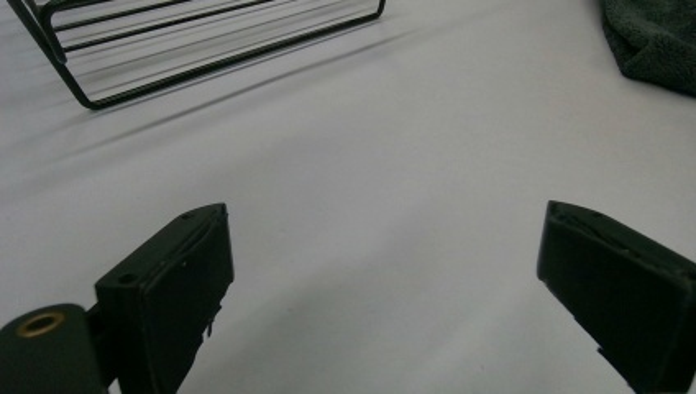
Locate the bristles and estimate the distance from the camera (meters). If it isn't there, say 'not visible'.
not visible
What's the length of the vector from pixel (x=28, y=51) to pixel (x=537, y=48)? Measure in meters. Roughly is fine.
0.33 m or so.
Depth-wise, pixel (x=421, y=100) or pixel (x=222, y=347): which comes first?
Pixel (x=222, y=347) is closer to the camera.
